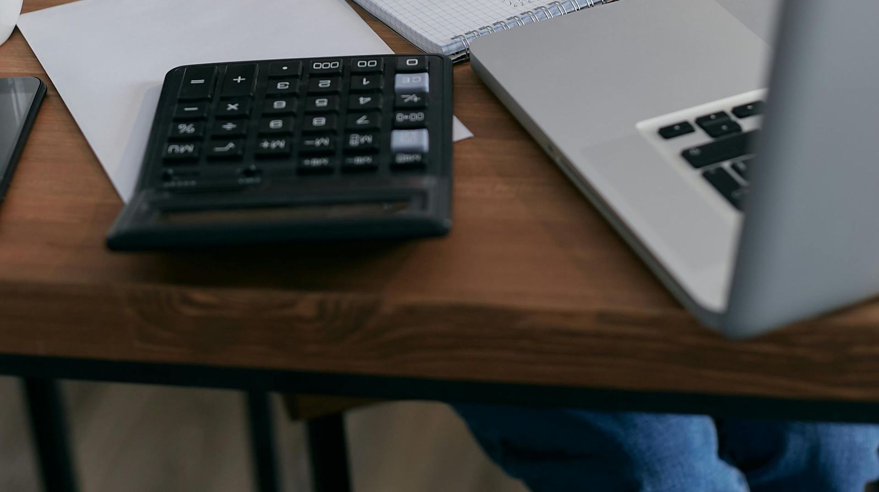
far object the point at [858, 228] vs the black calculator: black calculator
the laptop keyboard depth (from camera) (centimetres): 63.6
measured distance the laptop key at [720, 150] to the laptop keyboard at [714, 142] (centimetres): 0.7
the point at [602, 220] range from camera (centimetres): 63.7
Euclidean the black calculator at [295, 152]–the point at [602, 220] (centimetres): 15.5
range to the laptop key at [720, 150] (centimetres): 63.1
